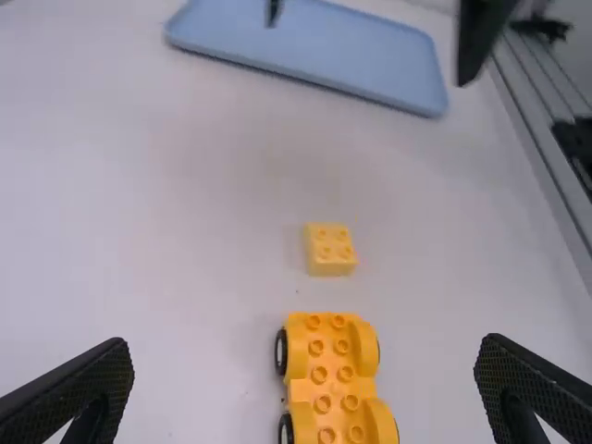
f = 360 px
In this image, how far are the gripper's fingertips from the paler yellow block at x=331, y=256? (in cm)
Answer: 18 cm
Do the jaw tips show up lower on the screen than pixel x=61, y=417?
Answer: no
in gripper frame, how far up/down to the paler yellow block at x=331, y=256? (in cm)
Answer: 7 cm down
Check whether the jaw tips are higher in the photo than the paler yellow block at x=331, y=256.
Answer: no
